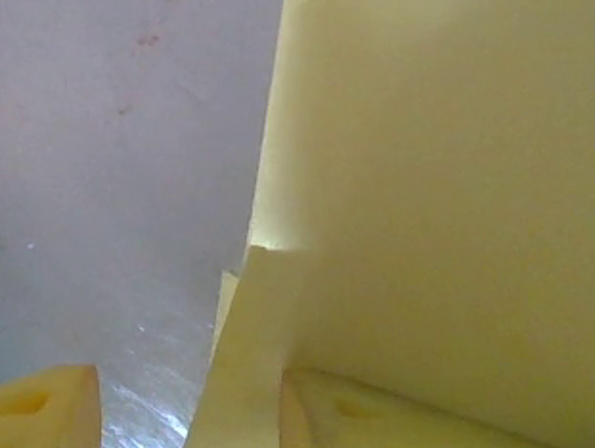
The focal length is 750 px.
Input: Estimate the camera's range to the sheet at (x=536, y=152). Use m.
Output: The sheet at (x=536, y=152) lies at roughly 0.06 m from the camera.
Input: Give the depth of pixel (x=96, y=431) relative to the camera. Use m.
Output: The depth at pixel (x=96, y=431) is 0.09 m.
Input: Okay, how far behind pixel (x=261, y=286) does pixel (x=73, y=322) sit? Use m.
Output: The depth of pixel (x=73, y=322) exceeds that of pixel (x=261, y=286) by 0.04 m.
Input: Give me the direct distance from the sheet at (x=536, y=152) to pixel (x=62, y=62). Use m.
Output: The segment joining the sheet at (x=536, y=152) and pixel (x=62, y=62) has a length of 0.06 m.
Input: Find the distance between pixel (x=261, y=286) and pixel (x=73, y=322). Use m.
Output: As the crow flies, pixel (x=261, y=286) to pixel (x=73, y=322) is 0.05 m.
Input: Please determine how far apart pixel (x=96, y=431) and pixel (x=230, y=110) are. Use m.
Output: distance from pixel (x=96, y=431) to pixel (x=230, y=110) is roughly 0.04 m
Input: Estimate the camera's range to pixel (x=280, y=311). Use m.
Output: Relative to the camera, pixel (x=280, y=311) sits at a depth of 0.09 m.
Input: I'd like the distance from the camera to pixel (x=62, y=62). Use m.
Output: The distance between the lens and pixel (x=62, y=62) is 0.10 m.
